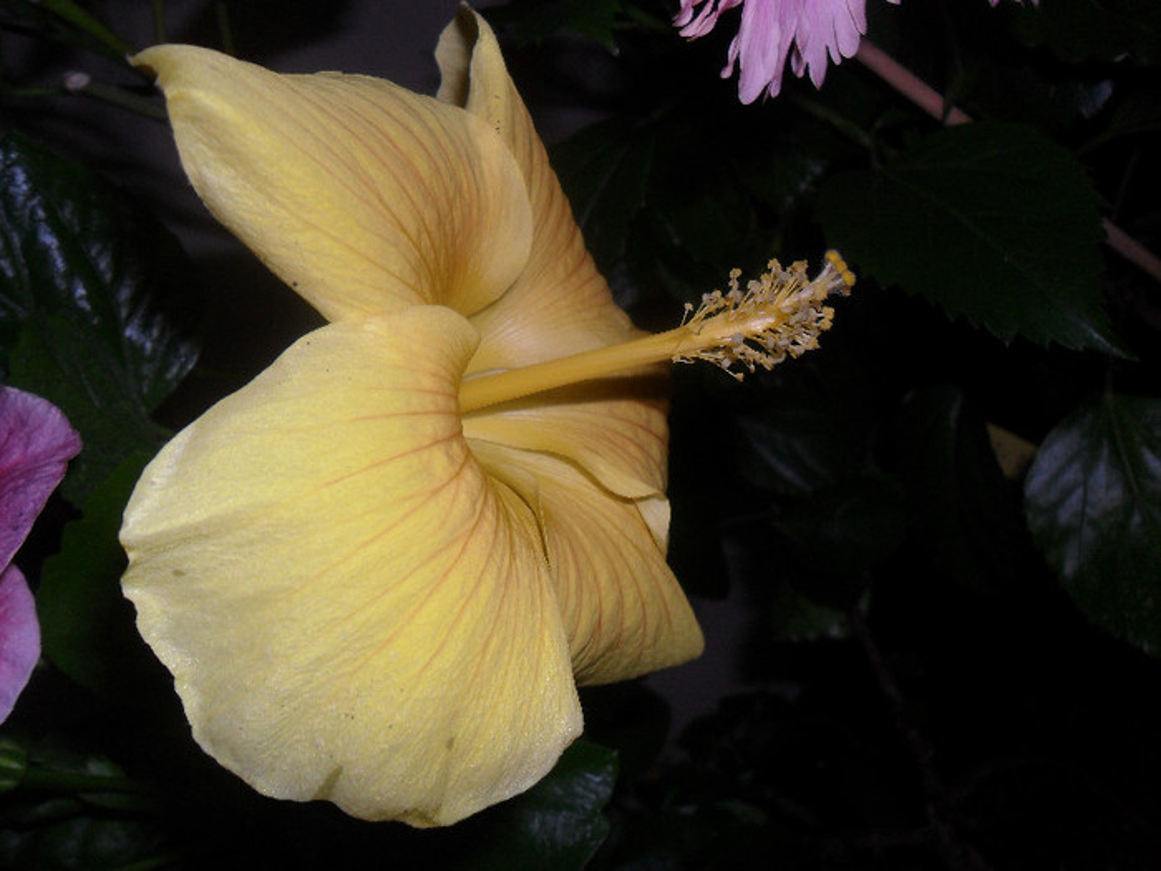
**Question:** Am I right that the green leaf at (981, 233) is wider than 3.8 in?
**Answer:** No

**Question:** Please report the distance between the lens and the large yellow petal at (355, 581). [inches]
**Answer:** 6 in

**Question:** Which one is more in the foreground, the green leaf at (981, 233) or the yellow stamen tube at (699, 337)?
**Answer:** The yellow stamen tube

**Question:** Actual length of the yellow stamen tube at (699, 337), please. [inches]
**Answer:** 3 in

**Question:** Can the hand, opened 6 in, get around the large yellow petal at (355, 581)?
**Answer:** Yes

